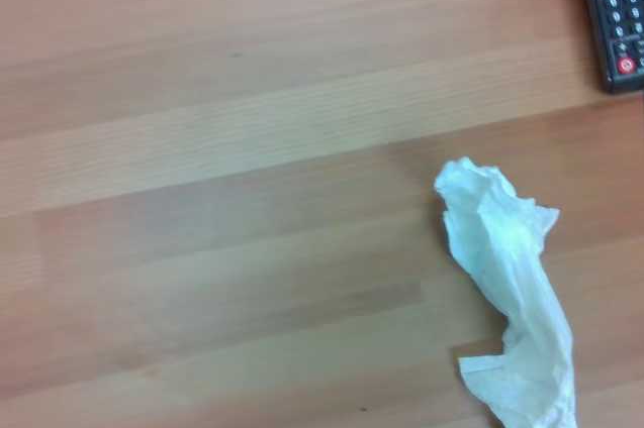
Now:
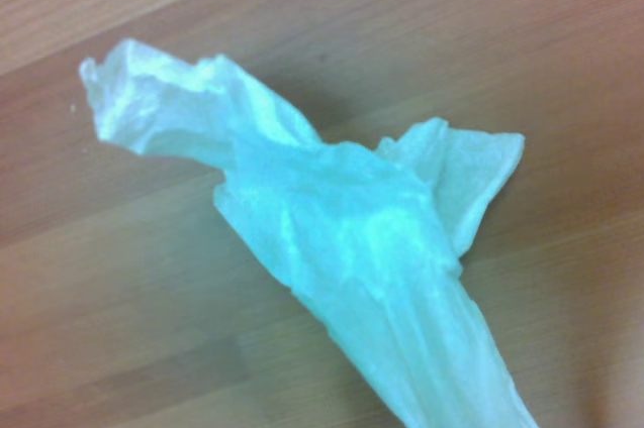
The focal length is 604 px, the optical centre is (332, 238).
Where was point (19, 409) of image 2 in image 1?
[357, 313]
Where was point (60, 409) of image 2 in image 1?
[374, 315]
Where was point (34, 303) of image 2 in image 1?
[372, 271]
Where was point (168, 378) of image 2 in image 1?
[419, 307]
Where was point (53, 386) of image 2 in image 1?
[373, 305]
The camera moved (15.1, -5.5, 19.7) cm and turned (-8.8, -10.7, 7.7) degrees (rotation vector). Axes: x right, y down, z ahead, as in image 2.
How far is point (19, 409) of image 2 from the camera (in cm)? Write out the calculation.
Same point in image 1: (357, 313)
Lens distortion: small
Without the rotation = (357, 313) rotated by (8.8, 10.7, -7.7) degrees = (475, 209)
Disparity in x = 475 − 19 = 456 px
Pixels from centre = 475 − 332 = 143 px
Depth = (focal length × move right − pixels from centre × move ahead) / disparity = (604 × 15.1 − 143 × 19.7) / 456 = (9120.4 − 2817.1) / 456 = 6303.3 / 456 = 13.8 cm
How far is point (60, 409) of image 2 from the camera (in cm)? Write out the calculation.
Same point in image 1: (374, 315)
Lens distortion: small
Without the rotation = (374, 315) rotated by (8.8, 10.7, -7.7) degrees = (493, 209)
Disparity in x = 493 − 60 = 433 px
Pixels from centre = 493 − 332 = 161 px
Depth = (focal length × move right − pixels from centre × move ahead) / disparity = (604 × 15.1 − 161 × 19.7) / 433 = (9120.4 − 3171.7) / 433 = 5948.7 / 433 = 13.7 cm
